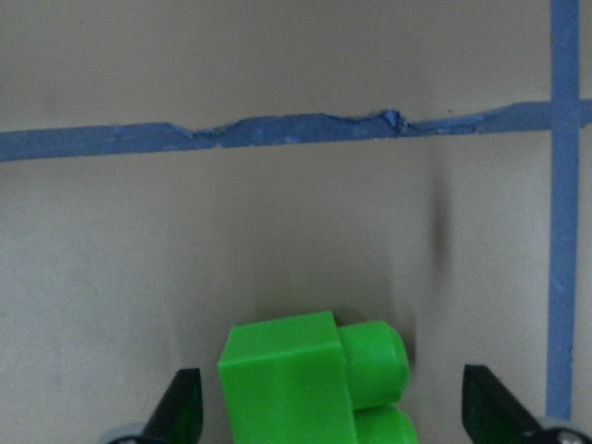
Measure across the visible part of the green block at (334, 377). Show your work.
Actual size: about 5.9 cm
Edges: (221, 377), (408, 377)
Size in the image = 408 - 221 = 187 px
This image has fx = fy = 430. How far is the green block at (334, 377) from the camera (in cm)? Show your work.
Distance = focal length * actual size / size in the image = 430 * 5.9 / 187 = 13.6 cm
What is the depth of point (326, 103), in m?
0.151
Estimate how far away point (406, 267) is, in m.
0.159
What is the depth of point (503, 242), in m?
0.158
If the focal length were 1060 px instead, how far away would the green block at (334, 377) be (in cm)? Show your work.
Distance = focal length * actual size / size in the image = 1060 * 5.9 / 187 = 33.4 cm
